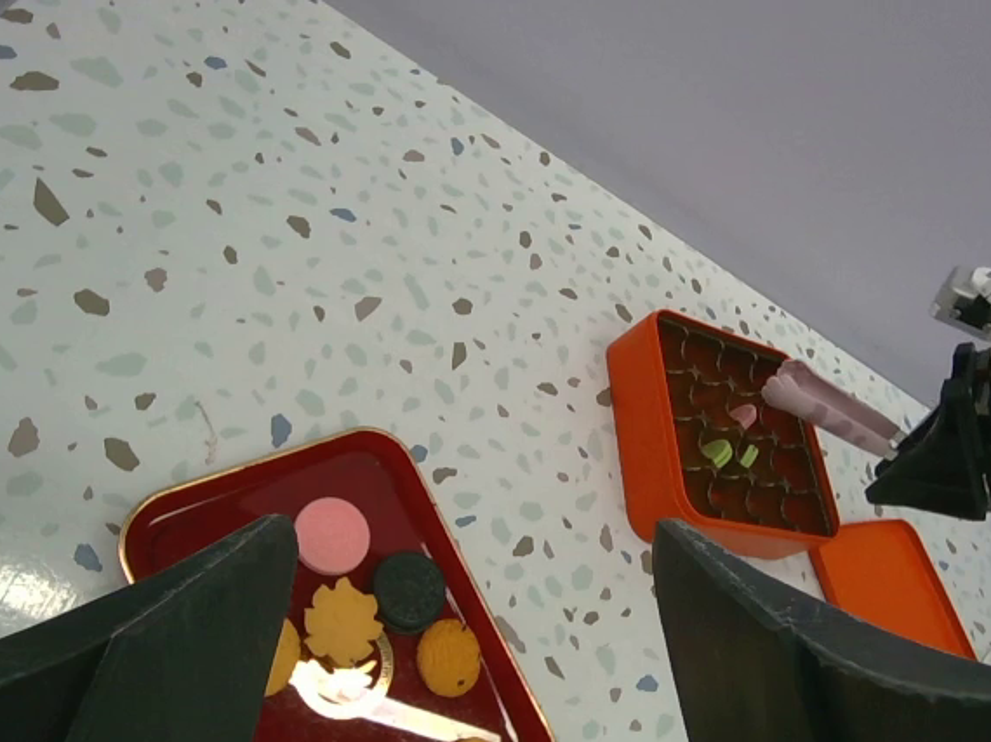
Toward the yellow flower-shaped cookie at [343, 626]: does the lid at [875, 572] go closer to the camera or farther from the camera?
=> Closer
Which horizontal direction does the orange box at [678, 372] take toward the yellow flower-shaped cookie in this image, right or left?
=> Left
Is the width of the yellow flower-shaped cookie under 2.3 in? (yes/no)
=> Yes
